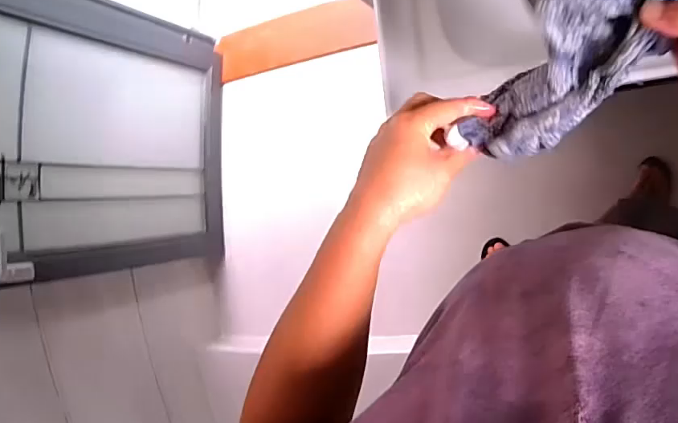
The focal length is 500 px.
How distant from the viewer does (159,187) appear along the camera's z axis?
148.9 cm

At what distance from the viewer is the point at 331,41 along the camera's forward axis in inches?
68.11

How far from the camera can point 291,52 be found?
69.08 inches

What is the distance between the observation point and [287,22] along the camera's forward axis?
1.731m

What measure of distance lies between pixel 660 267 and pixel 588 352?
0.108 m

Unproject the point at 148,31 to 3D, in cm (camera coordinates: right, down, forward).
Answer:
(-63.6, -52.2, 141.4)

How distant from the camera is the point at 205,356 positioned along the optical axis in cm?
171.2

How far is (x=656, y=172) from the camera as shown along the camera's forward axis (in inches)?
43.18

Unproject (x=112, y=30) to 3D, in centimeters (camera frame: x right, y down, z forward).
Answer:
(-68.4, -46.7, 125.1)

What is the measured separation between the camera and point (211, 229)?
1.724 meters

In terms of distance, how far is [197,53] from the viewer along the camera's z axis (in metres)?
1.621

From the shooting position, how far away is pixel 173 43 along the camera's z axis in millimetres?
1507

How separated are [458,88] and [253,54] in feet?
4.219

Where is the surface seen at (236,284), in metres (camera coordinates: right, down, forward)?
(-0.390, 0.274, 1.813)
